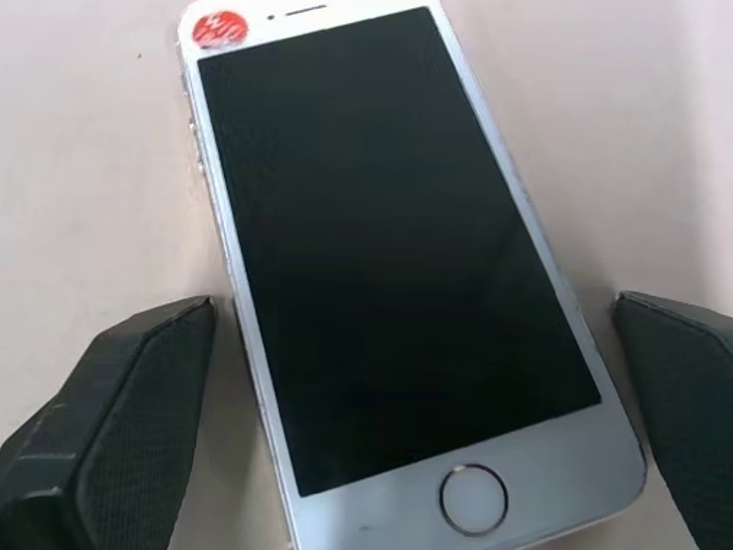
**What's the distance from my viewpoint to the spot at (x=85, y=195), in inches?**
4.5in

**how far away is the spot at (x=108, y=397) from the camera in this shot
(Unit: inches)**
2.5in

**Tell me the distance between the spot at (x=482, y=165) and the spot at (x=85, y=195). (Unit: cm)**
7.7cm

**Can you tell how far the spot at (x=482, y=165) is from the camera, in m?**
0.105m

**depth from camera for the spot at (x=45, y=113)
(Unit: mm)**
120mm

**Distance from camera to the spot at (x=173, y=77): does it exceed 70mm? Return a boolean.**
true

